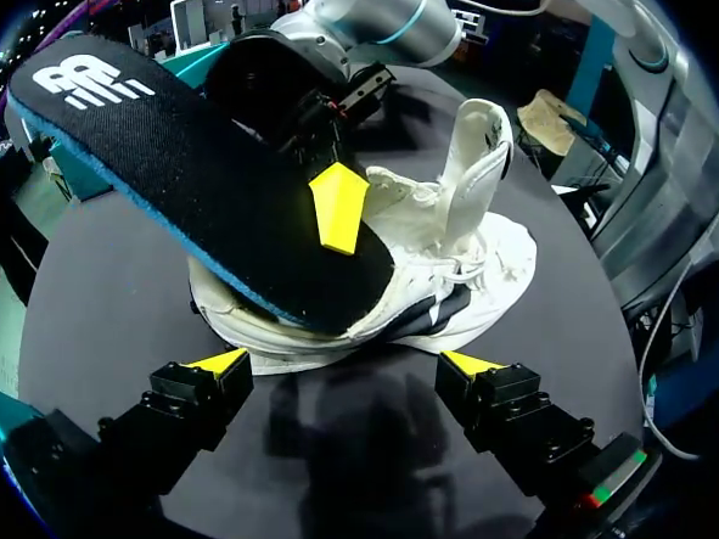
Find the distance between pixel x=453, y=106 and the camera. 48.8 centimetres.
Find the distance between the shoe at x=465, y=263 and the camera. 16.9 centimetres, roughly.
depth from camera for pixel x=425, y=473 Pixel x=425, y=473 sits about 14.6 centimetres away.
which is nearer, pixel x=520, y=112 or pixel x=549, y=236 Pixel x=549, y=236, by the look of it.
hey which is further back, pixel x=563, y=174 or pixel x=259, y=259 My answer is pixel x=563, y=174.
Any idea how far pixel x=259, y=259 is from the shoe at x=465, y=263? Around 13.7 centimetres, point to point.
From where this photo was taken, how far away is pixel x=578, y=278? I'd say 25.5 centimetres.
